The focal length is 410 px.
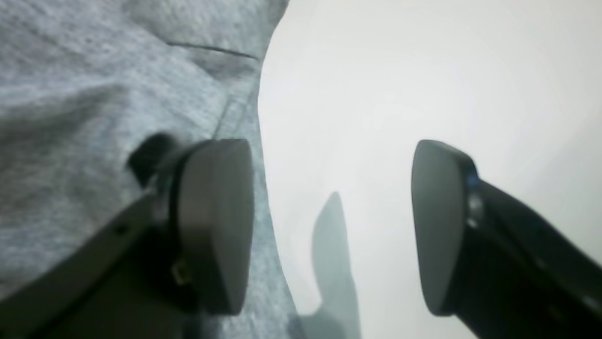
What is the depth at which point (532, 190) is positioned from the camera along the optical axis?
0.19 meters

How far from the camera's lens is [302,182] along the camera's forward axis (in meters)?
0.16

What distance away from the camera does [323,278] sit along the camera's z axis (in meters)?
0.17

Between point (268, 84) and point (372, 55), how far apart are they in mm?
45

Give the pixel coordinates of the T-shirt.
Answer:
[24,72]

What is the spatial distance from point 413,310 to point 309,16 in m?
0.13

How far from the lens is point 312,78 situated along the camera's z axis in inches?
6.46

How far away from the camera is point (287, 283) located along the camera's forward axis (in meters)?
0.16

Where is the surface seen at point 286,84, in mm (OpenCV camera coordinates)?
(-5, -32, 162)

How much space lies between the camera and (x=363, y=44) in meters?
0.17

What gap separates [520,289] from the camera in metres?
0.06

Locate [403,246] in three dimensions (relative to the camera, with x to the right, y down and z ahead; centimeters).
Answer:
(4.5, 3.4, 17.3)

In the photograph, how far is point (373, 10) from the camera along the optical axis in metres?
0.17
